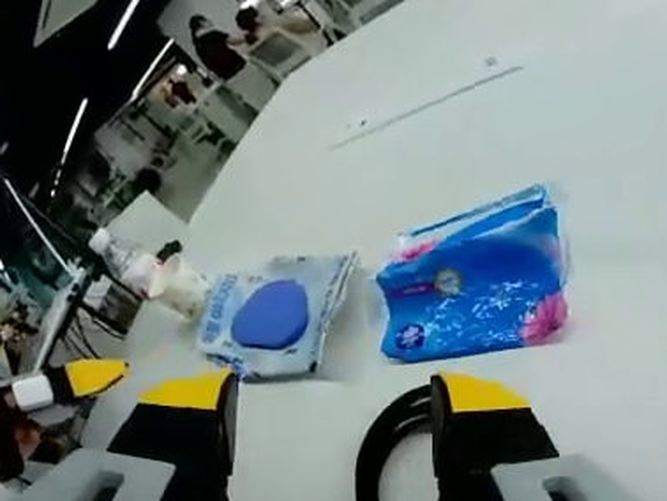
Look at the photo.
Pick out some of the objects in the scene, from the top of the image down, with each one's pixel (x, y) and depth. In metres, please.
- white chair: [279, 53], 2.745 m
- white chair: [253, 85], 3.461 m
- white chair: [219, 108], 4.107 m
- clear plastic bottle: [131, 265], 0.423 m
- blue tissue packet: [487, 277], 0.215 m
- blue tissue packet: [272, 320], 0.336 m

